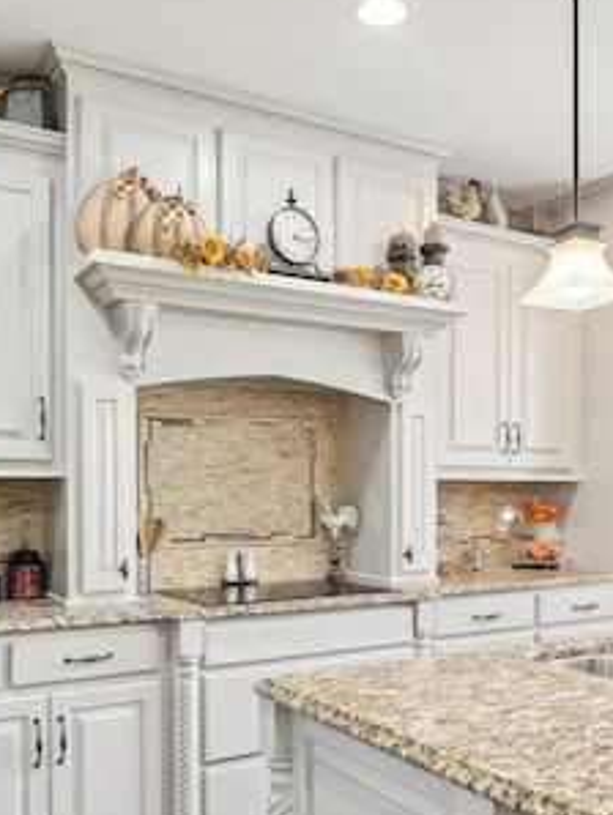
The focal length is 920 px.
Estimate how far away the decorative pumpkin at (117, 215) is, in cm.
299.8
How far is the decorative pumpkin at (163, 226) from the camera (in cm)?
302.7
